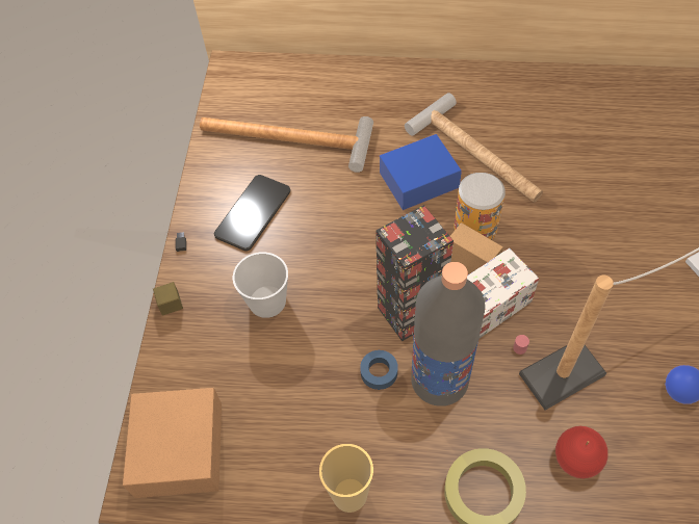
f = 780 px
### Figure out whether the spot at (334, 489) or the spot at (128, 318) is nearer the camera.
the spot at (334, 489)

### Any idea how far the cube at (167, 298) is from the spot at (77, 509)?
roughly 3.4 ft

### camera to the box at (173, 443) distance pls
roughly 3.6 ft

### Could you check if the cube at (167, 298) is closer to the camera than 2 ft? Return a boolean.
false

